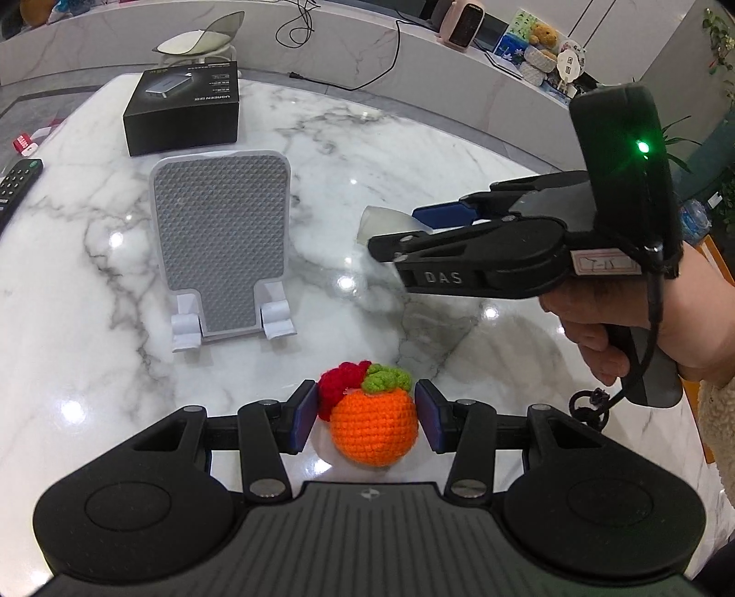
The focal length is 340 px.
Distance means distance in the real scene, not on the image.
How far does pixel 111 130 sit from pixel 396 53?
3.785 ft

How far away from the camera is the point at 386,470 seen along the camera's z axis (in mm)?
180

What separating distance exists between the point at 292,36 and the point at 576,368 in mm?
1341

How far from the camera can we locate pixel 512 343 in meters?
0.251

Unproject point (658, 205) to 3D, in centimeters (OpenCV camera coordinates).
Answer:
(10.9, -3.9, 9.2)

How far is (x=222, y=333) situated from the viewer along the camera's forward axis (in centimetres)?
17.9

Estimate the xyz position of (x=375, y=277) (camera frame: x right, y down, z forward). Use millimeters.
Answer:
(3, -23, 242)

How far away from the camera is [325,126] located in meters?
0.315

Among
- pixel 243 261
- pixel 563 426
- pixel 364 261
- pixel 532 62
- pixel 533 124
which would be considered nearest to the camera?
pixel 563 426

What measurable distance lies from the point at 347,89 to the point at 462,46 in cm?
48.3

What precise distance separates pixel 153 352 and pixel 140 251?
0.248ft

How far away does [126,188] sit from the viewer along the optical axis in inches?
8.43

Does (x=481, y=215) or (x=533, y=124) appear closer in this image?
(x=481, y=215)

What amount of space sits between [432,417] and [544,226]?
0.101 m

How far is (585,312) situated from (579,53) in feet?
5.530

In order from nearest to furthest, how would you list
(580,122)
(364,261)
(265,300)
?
1. (580,122)
2. (265,300)
3. (364,261)

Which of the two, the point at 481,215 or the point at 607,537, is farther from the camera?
the point at 481,215

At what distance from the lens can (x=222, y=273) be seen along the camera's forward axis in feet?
0.523

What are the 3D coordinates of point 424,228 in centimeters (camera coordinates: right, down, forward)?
(4.1, -6.1, 25.5)

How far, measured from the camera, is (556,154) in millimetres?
1341

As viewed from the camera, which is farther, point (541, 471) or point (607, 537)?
point (541, 471)

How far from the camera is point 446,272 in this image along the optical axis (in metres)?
0.158

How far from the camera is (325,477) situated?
0.557 feet
